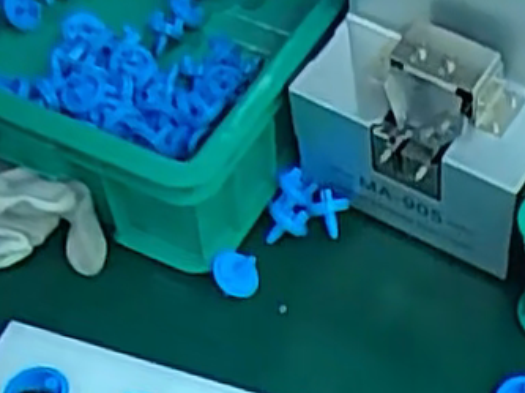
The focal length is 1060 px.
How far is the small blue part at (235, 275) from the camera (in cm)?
51.1
